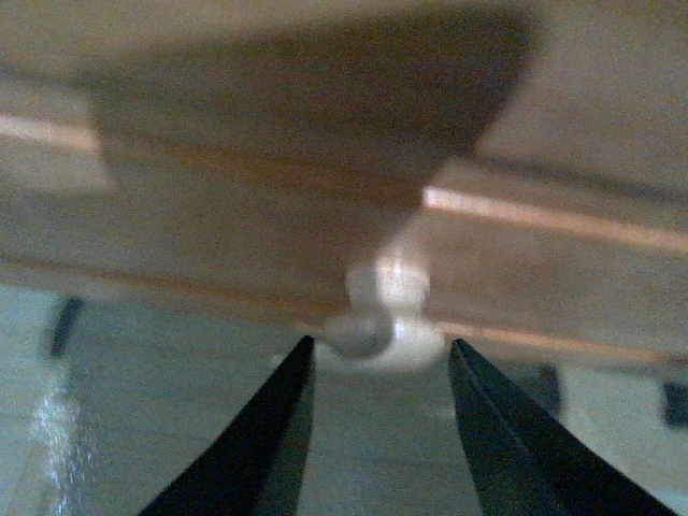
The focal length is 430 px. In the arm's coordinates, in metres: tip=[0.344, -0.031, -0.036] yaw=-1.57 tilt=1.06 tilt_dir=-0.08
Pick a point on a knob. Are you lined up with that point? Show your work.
Knob: at (386, 323)
Where the gripper would land if lowered straight down: (381, 354)
Offset right in the image ~ -0.002 m
Offset up in the image ~ 0.003 m
Image right, in the arm's axes = (cos(yaw), sin(yaw)) = (cos(-1.57), sin(-1.57)) = (0.001, -1.000)
Image up, in the arm's axes = (-sin(yaw), cos(yaw)) = (1.000, 0.001)
Move = offset right * image right + offset up * image up = -0.002 * (0.001, -1.000) + 0.003 * (1.000, 0.001) = (0.003, 0.002) m
New position = tip + move = (0.344, -0.031) + (0.003, 0.002) = (0.347, -0.029) m
Length of the move = sqrt(0.003**2 + 0.002**2) = 0.004 m
Lined up (within 0.02 m)? 0.004 < 0.02, so yes
